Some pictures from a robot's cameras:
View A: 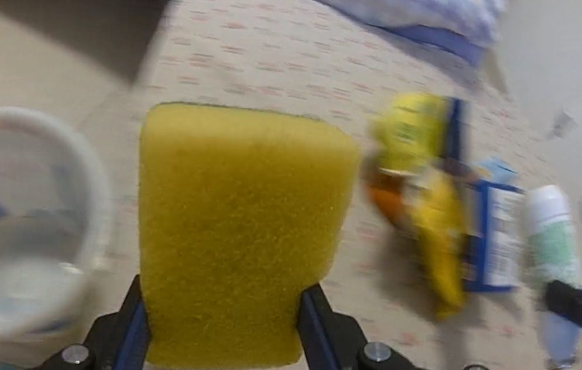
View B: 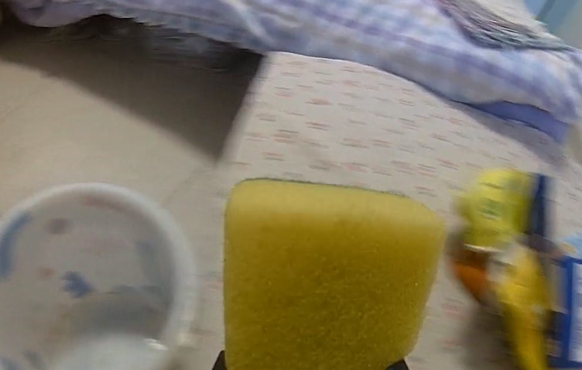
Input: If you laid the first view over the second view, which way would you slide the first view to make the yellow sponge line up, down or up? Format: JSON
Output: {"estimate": "down"}
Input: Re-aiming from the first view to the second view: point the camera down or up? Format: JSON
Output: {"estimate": "up"}
